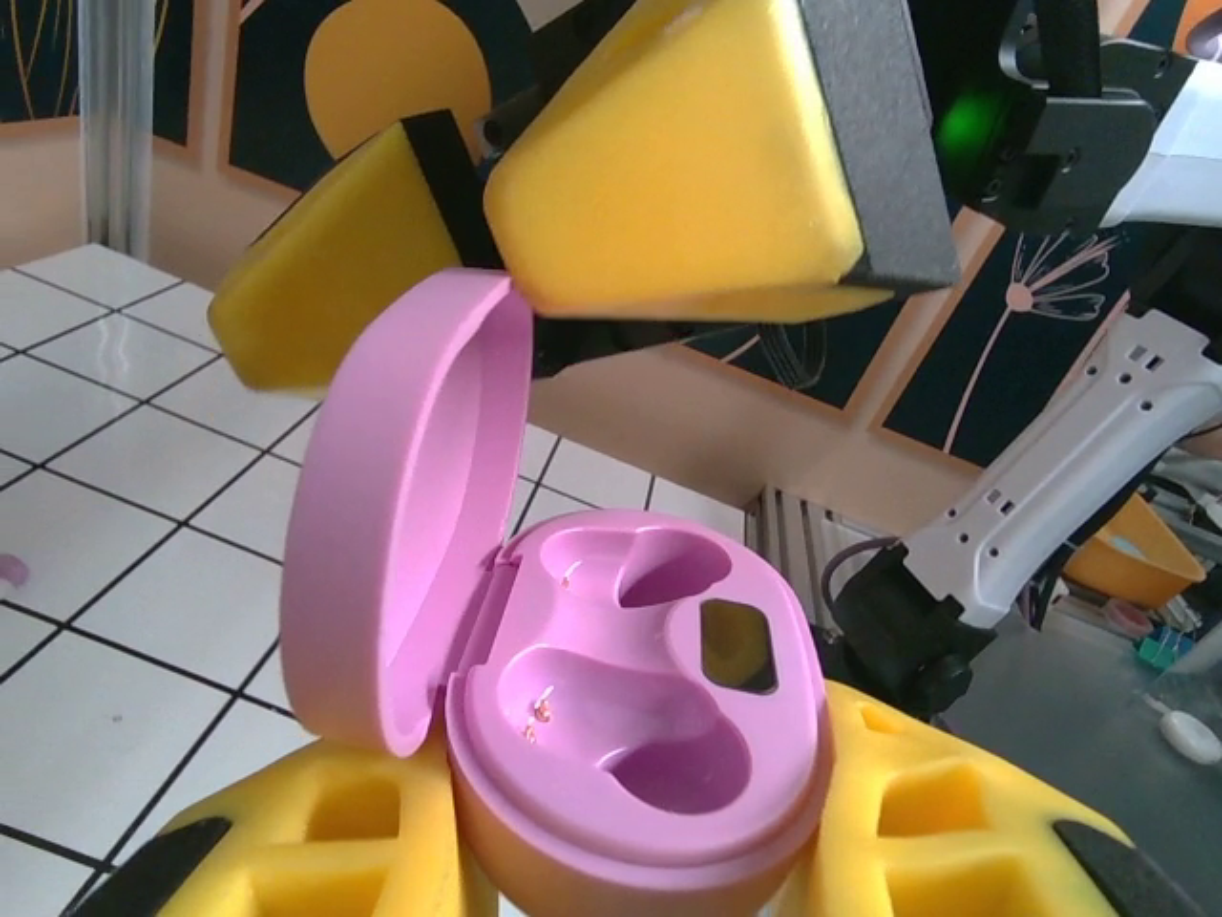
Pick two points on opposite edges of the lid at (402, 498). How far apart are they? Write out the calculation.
Actual size ≈ 4.9 cm
Endpoints: (343, 739), (460, 270)
Size in pixels = √((460 − 343)² + (739 − 270)²) = 483 px
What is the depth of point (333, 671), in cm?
6.3
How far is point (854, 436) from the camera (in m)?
0.776
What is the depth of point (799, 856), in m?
0.067
